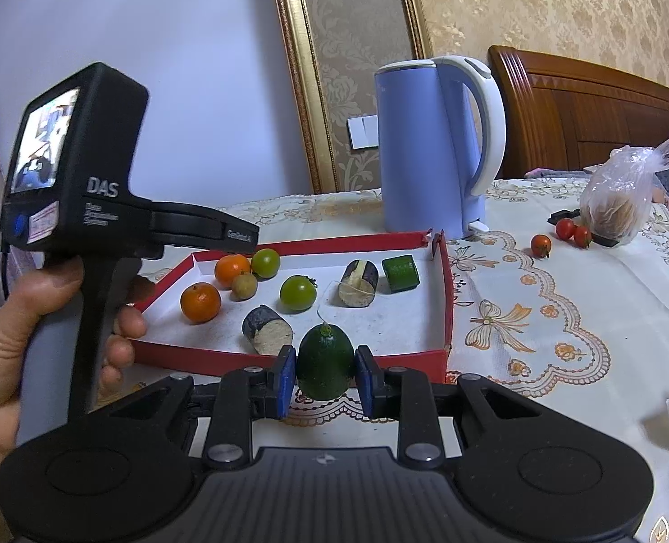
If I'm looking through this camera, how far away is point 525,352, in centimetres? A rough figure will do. Depth: 23 centimetres.
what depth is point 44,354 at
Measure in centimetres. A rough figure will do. 10 centimetres or so.
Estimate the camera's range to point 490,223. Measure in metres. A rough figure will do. 0.44 metres, roughly.
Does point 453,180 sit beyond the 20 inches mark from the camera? No
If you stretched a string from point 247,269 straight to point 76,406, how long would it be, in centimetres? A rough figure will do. Around 28 centimetres, point to point.
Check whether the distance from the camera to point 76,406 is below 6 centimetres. No
